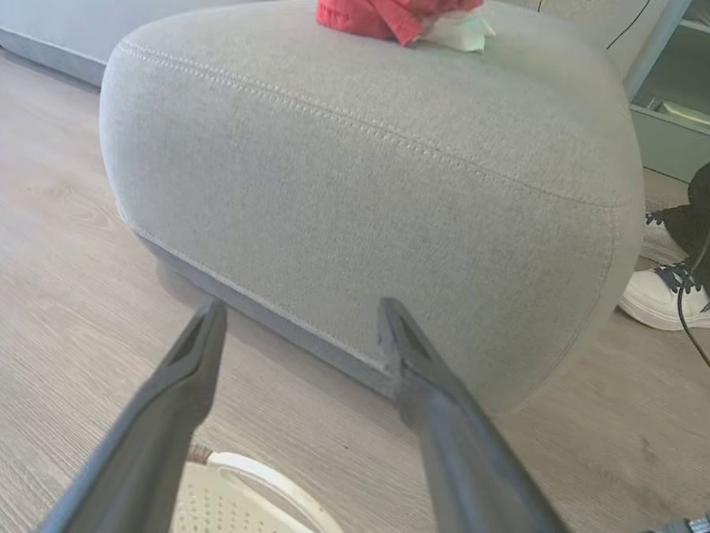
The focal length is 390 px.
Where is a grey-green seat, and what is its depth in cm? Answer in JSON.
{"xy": [362, 174], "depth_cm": 29.9}
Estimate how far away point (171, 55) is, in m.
0.365
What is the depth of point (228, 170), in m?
0.361
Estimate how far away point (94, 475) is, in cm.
6.2
